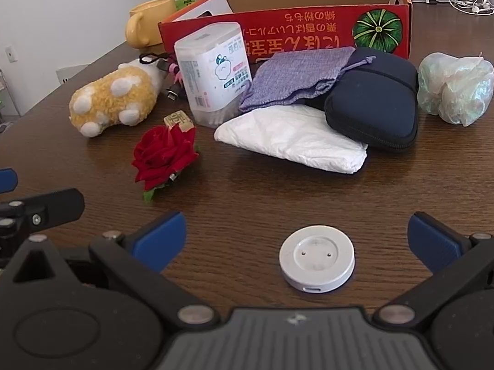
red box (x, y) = 288,27
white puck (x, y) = 317,265
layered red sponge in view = No.
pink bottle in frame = No.
